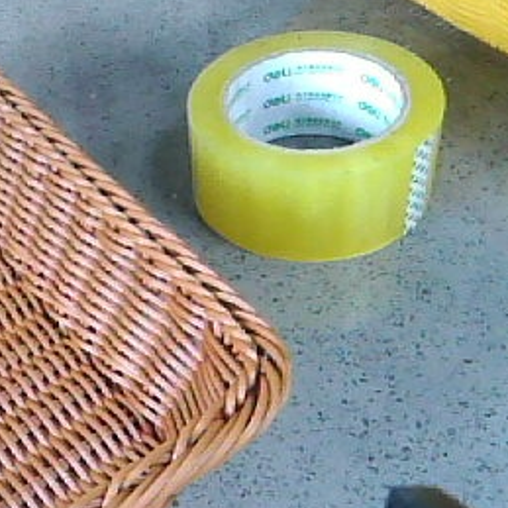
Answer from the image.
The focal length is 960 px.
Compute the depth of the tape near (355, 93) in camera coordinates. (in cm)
44.0

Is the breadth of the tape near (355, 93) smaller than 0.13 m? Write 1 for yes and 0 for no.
1

